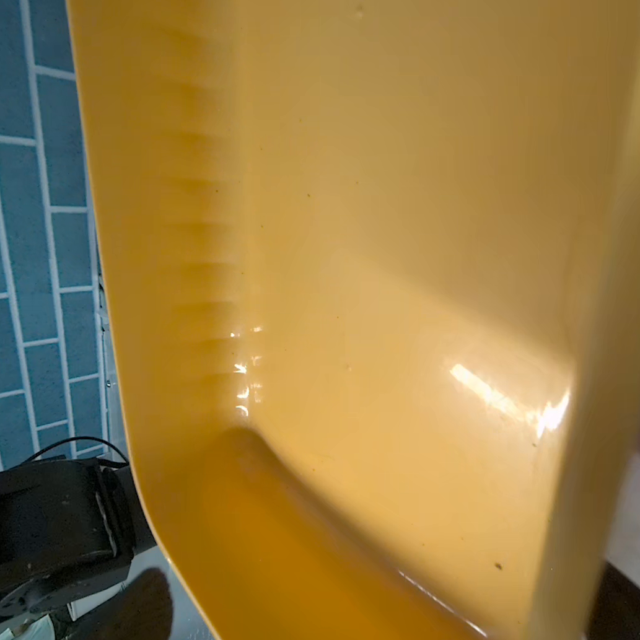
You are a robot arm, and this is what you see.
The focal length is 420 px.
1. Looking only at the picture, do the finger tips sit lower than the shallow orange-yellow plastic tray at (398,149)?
yes
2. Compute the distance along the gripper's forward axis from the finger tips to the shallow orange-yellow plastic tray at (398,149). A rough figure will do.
about 3 in
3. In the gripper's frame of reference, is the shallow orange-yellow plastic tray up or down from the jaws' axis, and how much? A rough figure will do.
3 in up
